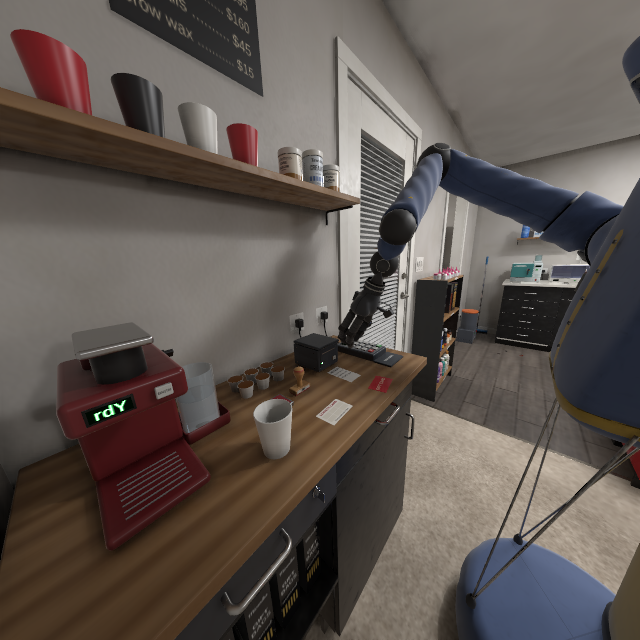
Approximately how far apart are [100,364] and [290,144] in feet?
2.858

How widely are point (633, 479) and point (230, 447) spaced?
2.146 metres

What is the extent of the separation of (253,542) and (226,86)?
1.023 meters

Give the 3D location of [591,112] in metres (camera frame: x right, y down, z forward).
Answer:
(2.405, -1.838, 2.006)

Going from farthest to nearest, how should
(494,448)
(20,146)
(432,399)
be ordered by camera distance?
(432,399) → (494,448) → (20,146)

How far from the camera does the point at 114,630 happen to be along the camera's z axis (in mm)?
244

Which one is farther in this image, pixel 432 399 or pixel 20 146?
pixel 432 399

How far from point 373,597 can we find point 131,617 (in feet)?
3.480

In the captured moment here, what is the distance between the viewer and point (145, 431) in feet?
1.406

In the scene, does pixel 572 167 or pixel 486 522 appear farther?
pixel 572 167

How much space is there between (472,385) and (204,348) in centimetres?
251.6

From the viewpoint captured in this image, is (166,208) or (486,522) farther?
(486,522)

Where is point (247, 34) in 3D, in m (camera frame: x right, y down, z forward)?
(-0.206, -0.813, 0.645)

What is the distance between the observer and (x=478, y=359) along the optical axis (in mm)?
2813

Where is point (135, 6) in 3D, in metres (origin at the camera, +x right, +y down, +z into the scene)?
(-0.386, -0.656, 0.474)

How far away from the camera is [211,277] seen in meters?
0.671

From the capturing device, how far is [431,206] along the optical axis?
1.958 m

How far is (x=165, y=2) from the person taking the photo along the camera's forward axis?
507 mm

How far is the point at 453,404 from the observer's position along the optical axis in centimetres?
199.0

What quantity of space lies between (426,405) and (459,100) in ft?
8.174

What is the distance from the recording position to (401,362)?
831mm

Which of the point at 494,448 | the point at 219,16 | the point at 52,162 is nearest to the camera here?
the point at 52,162

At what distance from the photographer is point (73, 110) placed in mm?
328
